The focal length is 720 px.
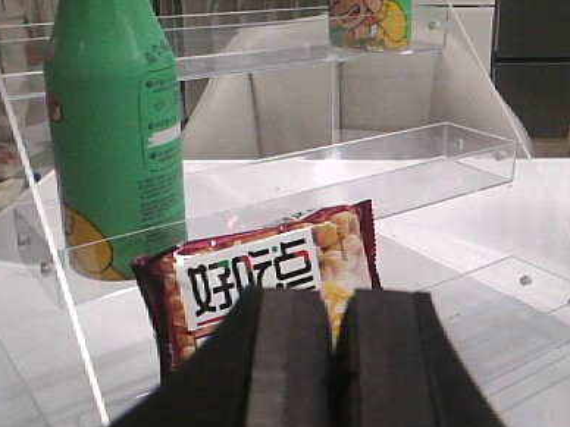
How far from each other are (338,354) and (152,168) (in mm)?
288

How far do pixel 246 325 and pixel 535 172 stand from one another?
82.5 cm

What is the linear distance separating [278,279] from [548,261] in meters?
0.350

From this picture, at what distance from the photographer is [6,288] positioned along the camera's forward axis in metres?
0.621

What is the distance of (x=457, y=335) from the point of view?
524 millimetres

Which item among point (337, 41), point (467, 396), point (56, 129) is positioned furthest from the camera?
point (337, 41)

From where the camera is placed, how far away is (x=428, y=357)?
3.73 inches

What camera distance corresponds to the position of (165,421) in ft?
0.262

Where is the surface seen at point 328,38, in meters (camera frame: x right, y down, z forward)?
(0.033, -0.134, 0.546)

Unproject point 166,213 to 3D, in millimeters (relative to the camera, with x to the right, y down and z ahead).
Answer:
(-63, 0, 392)

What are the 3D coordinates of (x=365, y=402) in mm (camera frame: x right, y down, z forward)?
(9, 22, 84)

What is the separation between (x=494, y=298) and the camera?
576 mm

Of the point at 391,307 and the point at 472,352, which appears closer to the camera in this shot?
the point at 391,307

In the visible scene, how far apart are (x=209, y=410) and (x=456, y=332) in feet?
1.535

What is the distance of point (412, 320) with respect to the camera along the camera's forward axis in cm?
10.3

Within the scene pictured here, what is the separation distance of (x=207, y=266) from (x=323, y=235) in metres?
0.071

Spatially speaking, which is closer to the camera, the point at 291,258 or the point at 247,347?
the point at 247,347

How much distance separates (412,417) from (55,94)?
1.055 feet

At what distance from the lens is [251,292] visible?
0.369 feet

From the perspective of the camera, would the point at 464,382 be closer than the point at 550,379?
Yes

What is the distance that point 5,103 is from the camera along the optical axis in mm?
381

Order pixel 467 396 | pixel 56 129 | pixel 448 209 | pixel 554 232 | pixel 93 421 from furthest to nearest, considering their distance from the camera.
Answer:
pixel 448 209 → pixel 554 232 → pixel 93 421 → pixel 56 129 → pixel 467 396

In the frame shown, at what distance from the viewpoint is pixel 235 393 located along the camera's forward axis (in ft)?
0.284
